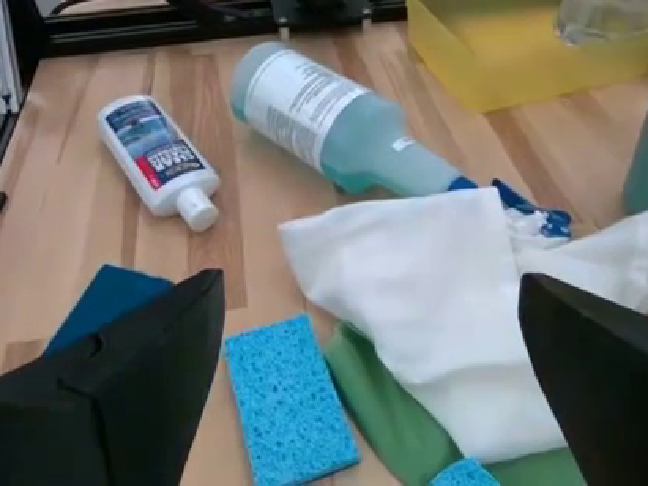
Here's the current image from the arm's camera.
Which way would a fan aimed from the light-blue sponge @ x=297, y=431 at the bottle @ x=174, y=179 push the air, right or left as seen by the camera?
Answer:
left
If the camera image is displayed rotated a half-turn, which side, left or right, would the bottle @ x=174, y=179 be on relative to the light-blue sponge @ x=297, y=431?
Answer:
right
